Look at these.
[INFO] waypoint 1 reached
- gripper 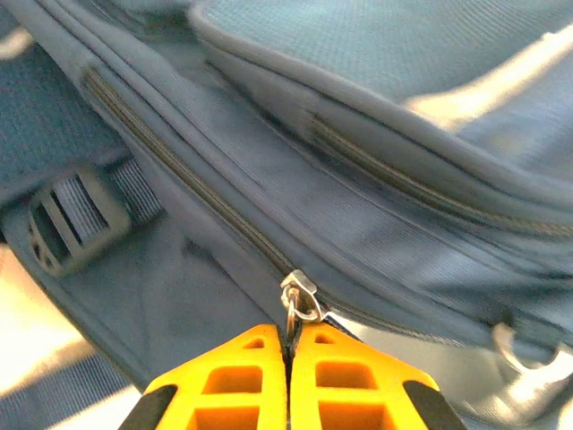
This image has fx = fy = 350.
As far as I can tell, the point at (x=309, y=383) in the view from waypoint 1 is 6.3 centimetres from the camera.
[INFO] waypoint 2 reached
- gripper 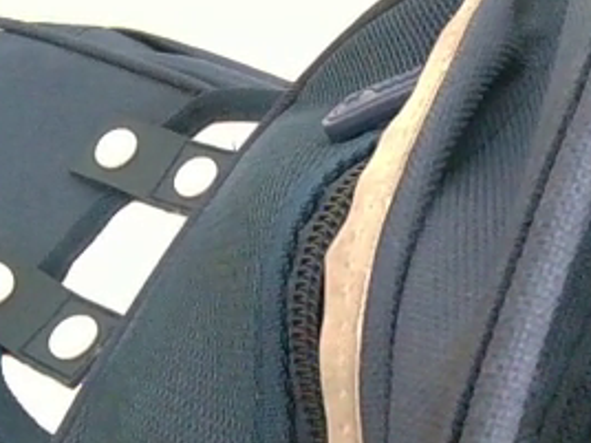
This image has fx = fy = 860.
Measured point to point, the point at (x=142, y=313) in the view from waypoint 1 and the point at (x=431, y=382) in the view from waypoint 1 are 13.6 centimetres apart.
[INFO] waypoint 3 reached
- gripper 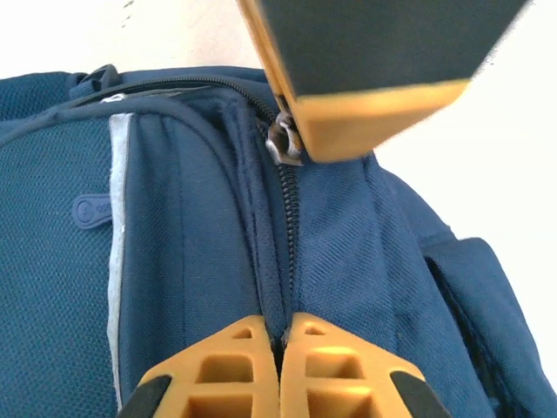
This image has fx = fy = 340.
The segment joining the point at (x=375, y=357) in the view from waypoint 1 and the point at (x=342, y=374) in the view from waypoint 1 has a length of 0.8 centimetres.
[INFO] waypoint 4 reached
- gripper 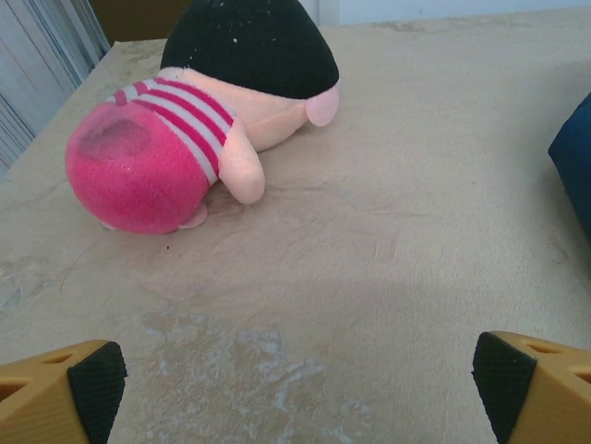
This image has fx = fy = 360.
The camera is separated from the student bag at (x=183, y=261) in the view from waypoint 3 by 11.4 centimetres.
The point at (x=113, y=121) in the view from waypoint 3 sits 12.8 centimetres from the camera.
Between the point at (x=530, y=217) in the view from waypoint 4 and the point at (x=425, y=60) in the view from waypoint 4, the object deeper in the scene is the point at (x=425, y=60) in the view from waypoint 4.
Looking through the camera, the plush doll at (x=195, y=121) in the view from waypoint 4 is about 19.0 centimetres away.
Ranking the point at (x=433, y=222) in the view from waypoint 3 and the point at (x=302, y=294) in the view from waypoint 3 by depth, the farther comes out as the point at (x=433, y=222) in the view from waypoint 3.
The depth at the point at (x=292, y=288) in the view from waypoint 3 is 9.8 centimetres.
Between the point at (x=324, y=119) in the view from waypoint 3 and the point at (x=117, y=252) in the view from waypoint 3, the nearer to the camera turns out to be the point at (x=324, y=119) in the view from waypoint 3.
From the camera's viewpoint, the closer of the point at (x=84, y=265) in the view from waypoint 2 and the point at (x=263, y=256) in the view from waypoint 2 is the point at (x=263, y=256) in the view from waypoint 2.
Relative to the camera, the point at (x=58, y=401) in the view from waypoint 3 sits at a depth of 11.0 centimetres.
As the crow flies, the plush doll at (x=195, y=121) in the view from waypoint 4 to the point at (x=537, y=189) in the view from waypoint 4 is 20.0 centimetres.
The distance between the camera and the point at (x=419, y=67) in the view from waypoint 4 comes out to 31.1 centimetres.
